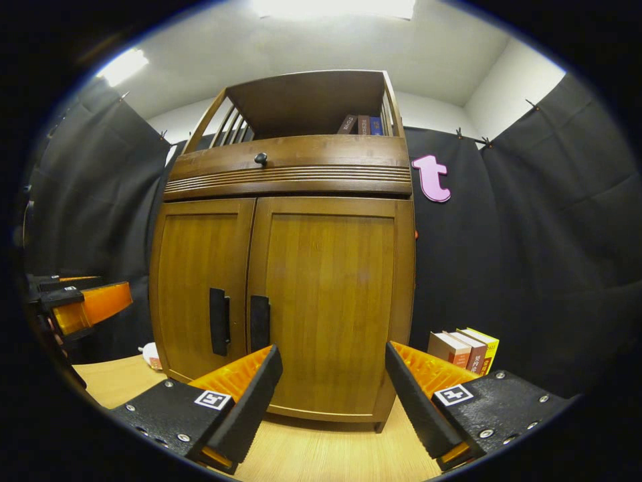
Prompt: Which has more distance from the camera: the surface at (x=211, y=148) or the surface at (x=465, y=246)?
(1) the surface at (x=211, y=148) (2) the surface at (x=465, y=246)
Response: 2

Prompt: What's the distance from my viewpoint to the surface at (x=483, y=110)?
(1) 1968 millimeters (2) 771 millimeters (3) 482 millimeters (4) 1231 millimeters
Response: 4

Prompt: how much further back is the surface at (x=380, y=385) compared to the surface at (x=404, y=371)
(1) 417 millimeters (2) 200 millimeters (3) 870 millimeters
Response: 2

